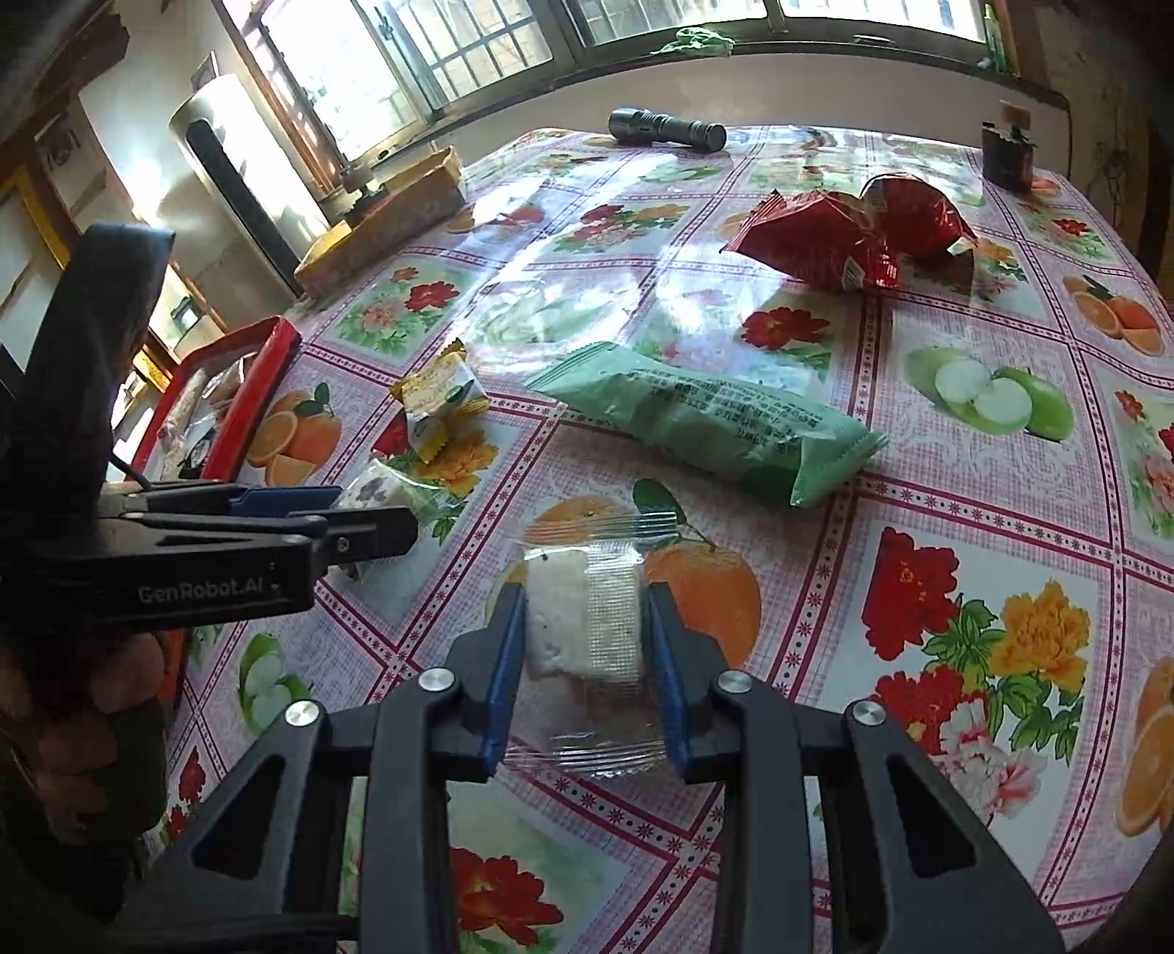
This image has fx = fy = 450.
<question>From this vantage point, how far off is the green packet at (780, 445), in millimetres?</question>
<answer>120</answer>
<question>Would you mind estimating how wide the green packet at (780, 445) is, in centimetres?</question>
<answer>3.1</answer>
